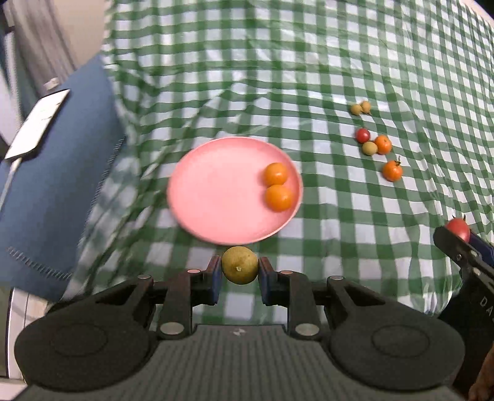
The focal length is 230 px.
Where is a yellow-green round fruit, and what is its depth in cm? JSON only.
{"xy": [240, 267], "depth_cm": 13.1}
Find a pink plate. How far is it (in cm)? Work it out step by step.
Position in the image: (216, 191)
Opposite edges: (167, 191), (303, 191)
Span in pixels = 303 − 167 = 136 px
True span ≈ 19.9 cm
Distance from the camera = focal length × true span / span in pixels = 230 × 19.9 / 136 = 33.7 cm
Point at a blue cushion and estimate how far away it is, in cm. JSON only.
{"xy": [52, 191], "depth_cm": 22.6}
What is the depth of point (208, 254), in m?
0.304
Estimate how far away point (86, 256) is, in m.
0.259
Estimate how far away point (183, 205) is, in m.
0.331
